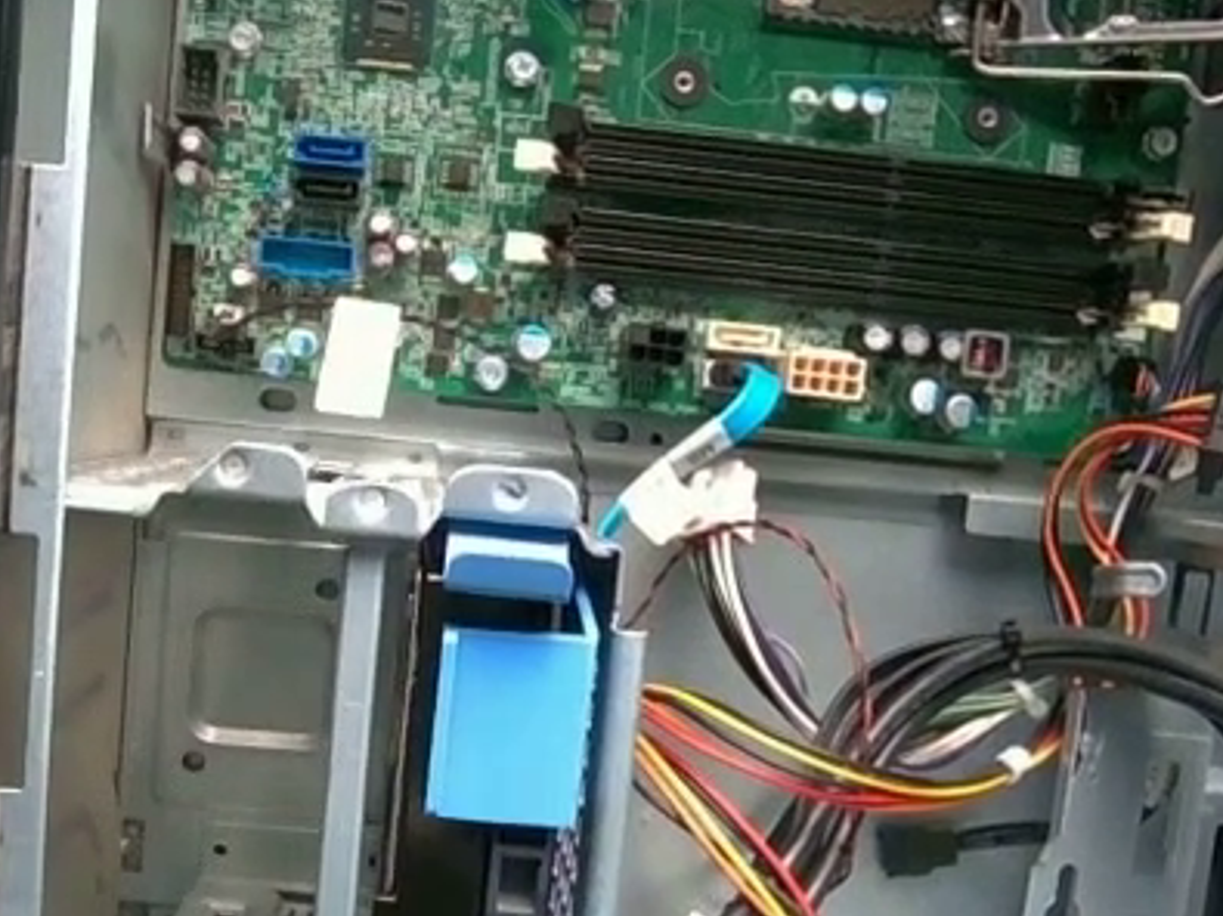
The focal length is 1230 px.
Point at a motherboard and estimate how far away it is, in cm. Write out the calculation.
Location: (623, 78)
Edge pixels: (182, 74), (1187, 121)
Apparent size = sqrt((1187 - 182)^2 + (121 - 74)^2) = 1006 px
Real size ≈ 24.1 cm
Distance = focal length * real size / apparent size = 1230 * 24.1 / 1006 = 29.5 cm
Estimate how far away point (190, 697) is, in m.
0.317
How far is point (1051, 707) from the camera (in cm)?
28.2
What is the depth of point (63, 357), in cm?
14.6
